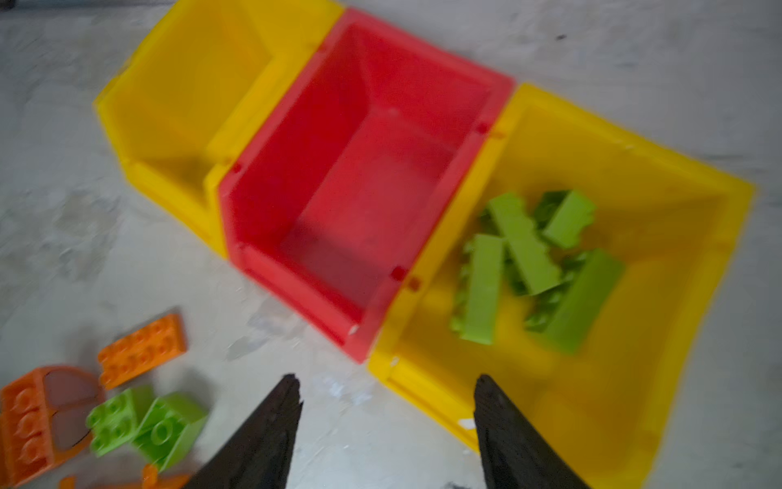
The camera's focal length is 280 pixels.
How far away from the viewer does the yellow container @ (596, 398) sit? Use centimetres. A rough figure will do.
That's 14 cm.
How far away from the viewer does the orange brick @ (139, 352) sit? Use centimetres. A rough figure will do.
That's 22 cm.
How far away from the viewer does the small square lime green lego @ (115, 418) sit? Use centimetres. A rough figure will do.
That's 20 cm.
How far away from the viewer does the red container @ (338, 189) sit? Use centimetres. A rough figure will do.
That's 23 cm.
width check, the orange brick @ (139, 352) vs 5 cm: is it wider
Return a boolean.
False
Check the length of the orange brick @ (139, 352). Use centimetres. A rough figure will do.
Probably 7 cm.
